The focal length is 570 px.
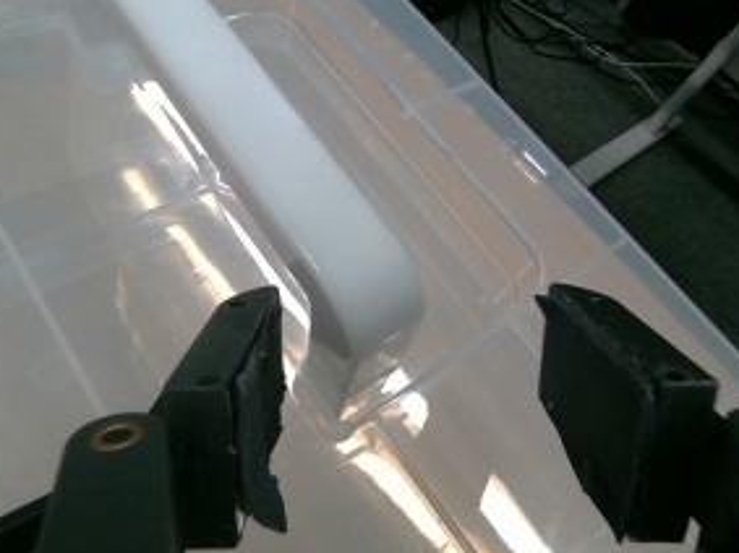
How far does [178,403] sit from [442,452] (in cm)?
23.9

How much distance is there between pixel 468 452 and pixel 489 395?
36 mm

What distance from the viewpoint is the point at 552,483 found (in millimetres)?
299

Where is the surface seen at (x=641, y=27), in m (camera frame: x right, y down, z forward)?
(0.871, -0.800, 1.829)

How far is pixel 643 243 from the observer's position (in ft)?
4.52

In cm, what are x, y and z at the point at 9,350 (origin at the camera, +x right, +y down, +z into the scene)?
(-16.7, 3.4, 26.0)

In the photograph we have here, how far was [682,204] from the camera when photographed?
148.3cm

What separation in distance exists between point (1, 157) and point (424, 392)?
25.8cm

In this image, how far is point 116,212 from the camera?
0.30 meters

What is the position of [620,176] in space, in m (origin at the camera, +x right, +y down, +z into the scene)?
(0.651, -0.261, 1.478)

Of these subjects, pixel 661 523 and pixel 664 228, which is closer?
pixel 661 523

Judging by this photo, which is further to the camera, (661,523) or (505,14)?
(505,14)

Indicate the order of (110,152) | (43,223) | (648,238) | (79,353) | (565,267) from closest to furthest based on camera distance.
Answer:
1. (79,353)
2. (43,223)
3. (110,152)
4. (565,267)
5. (648,238)

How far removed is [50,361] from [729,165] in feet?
5.99

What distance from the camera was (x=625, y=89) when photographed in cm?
165.8

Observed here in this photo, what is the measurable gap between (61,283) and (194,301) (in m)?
0.07

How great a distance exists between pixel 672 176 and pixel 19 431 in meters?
1.64

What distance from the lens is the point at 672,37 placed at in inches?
70.46

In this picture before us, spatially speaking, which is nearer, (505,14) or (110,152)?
(110,152)

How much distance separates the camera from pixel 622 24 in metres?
1.83

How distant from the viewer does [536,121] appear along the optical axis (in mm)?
1498

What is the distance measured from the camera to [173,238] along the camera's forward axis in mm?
304

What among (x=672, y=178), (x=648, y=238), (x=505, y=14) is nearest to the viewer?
(x=648, y=238)
